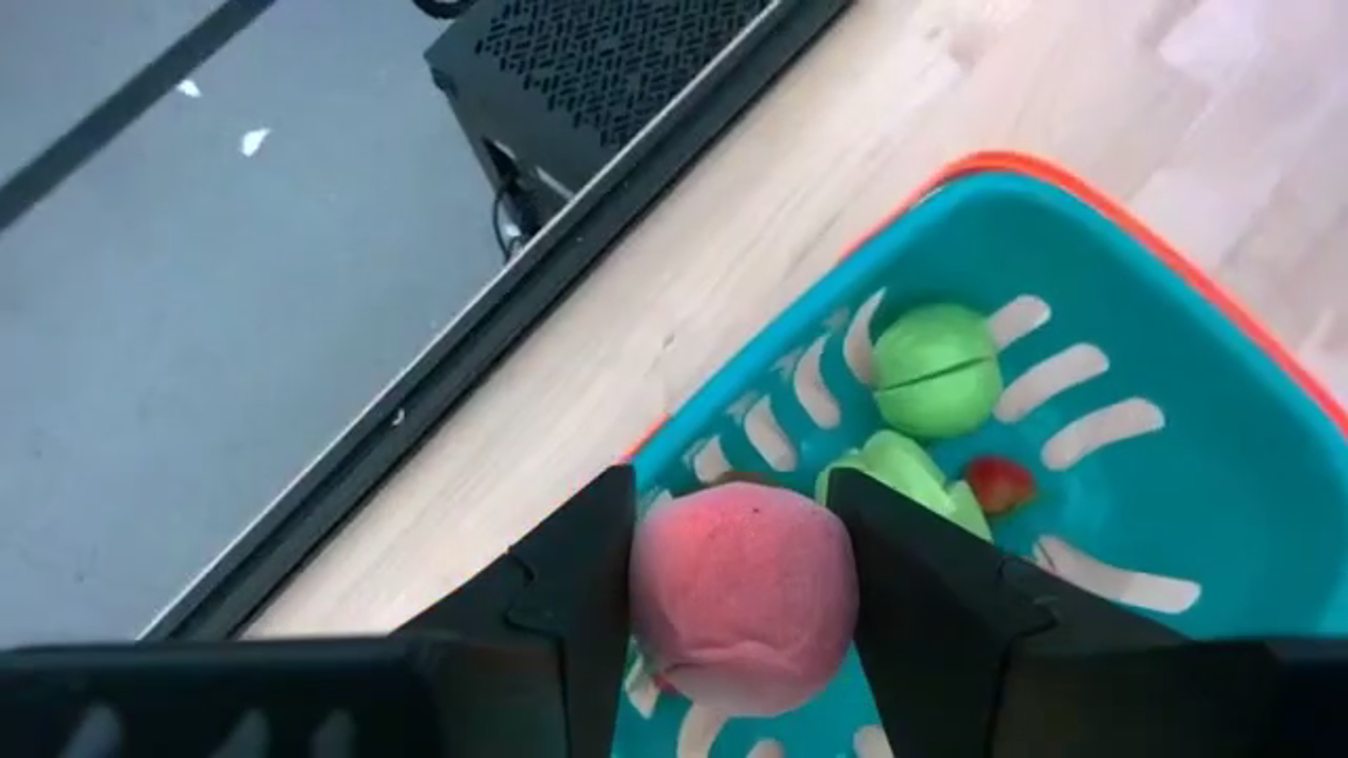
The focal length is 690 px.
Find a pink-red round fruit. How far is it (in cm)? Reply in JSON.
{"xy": [742, 594], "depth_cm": 8.3}
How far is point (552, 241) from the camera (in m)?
0.28
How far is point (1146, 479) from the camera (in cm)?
24.8
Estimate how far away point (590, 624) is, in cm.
7.0
